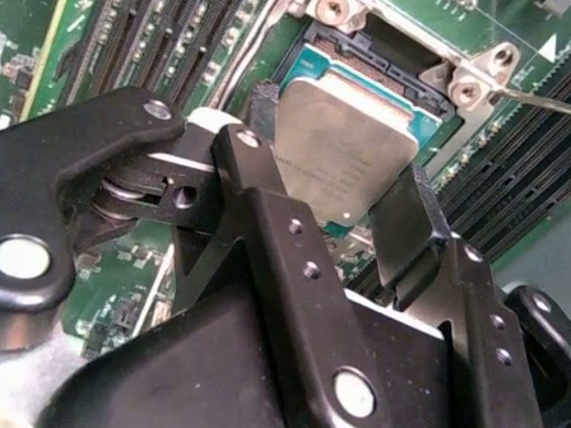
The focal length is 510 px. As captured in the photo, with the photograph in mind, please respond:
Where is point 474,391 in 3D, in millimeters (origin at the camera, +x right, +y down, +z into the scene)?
(29, 27, 78)

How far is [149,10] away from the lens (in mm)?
131

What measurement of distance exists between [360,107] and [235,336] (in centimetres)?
8.5

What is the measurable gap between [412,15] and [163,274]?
0.13m

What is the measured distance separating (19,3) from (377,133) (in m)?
0.10

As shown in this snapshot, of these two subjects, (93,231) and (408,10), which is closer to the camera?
(93,231)

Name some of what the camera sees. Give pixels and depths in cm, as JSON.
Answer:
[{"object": "cpu", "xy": [340, 136], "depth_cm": 14.1}]

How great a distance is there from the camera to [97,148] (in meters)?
0.09

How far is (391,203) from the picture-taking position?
0.15 m

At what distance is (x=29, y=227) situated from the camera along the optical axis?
6.5 centimetres

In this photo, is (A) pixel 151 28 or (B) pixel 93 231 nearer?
(B) pixel 93 231

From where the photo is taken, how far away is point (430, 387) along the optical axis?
81 mm

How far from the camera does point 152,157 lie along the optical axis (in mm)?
101

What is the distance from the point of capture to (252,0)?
0.13m

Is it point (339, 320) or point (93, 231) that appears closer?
point (339, 320)

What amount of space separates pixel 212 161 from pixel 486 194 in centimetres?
10.3

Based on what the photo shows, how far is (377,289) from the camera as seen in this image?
0.651 ft

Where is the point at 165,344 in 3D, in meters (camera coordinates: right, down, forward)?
(-0.015, 0.016, 0.063)
